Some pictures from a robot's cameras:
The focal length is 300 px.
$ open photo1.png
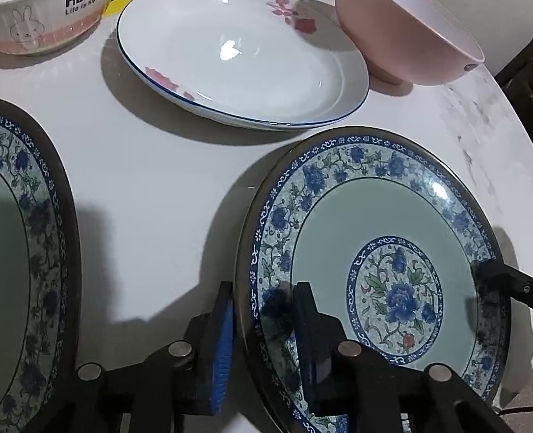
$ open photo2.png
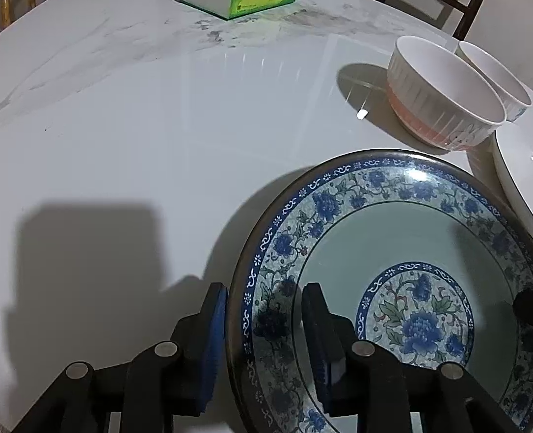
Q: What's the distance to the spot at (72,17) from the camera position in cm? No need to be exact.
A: About 27 cm
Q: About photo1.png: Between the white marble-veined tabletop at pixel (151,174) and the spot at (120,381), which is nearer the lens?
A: The spot at (120,381)
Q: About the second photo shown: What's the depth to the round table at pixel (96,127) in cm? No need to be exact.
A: About 19 cm
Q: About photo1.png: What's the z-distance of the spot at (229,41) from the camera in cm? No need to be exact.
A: About 20 cm
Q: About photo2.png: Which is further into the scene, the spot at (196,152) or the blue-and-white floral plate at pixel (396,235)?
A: The spot at (196,152)
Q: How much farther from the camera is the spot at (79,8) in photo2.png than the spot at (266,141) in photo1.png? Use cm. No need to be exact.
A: 12 cm
